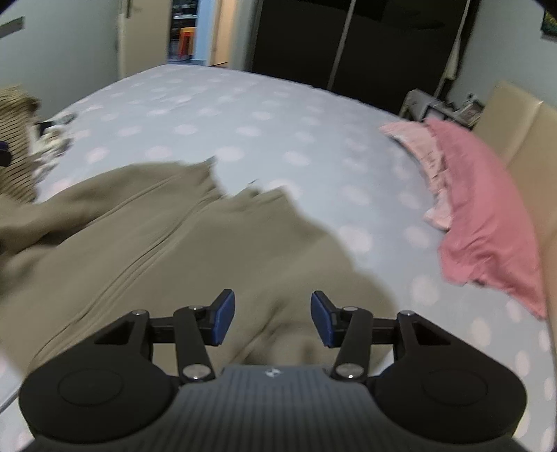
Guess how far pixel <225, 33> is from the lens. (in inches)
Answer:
104.6 in
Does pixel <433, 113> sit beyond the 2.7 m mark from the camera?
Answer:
no
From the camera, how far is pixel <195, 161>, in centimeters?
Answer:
56.6 cm
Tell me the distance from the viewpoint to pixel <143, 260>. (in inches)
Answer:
12.4 in
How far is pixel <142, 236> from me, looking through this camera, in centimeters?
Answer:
32.9 cm
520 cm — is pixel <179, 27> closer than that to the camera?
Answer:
yes
